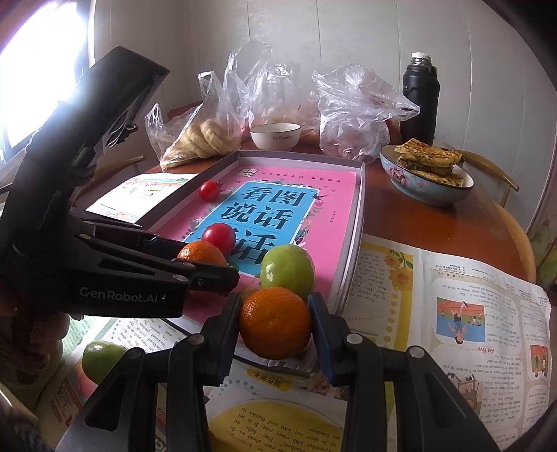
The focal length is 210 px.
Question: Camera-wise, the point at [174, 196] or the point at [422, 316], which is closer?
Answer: point at [422, 316]

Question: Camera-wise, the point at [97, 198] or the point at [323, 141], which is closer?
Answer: point at [323, 141]

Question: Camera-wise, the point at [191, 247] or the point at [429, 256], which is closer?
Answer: point at [191, 247]

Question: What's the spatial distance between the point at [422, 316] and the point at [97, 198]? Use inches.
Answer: 47.0

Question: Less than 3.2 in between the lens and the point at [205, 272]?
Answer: Nope.

